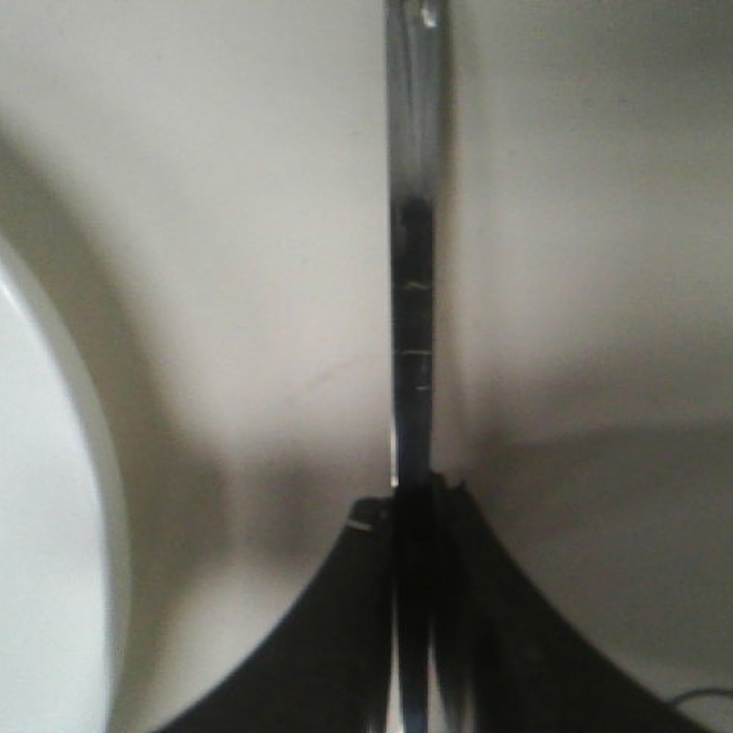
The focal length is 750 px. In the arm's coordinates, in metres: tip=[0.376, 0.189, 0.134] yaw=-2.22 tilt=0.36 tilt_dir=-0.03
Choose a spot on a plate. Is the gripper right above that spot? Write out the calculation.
Plate: pixel (22, 564)
Going straight down, the gripper lands at: (435, 534)
Error right in the image ~ -0.078 m
Error up in the image ~ -0.008 m
Image right, in the arm's axes = (cos(yaw), sin(yaw)) = (cos(-2.22), sin(-2.22)) = (-0.605, -0.797)
Image up, in the arm's axes = (-sin(yaw), cos(yaw)) = (0.797, -0.605)
Move = error right * image right + error up * image up = -0.078 * (-0.605, -0.797) + (-0.008) * (0.797, -0.605) = (0.041, 0.067) m
Target = tip + move = (0.376, 0.189) + (0.041, 0.067) = (0.417, 0.256) m
Distance to move = sqrt(0.041**2 + 0.067**2) = 0.079 m
Lined up (within 0.02 m)? 0.079 >= 0.02, so no
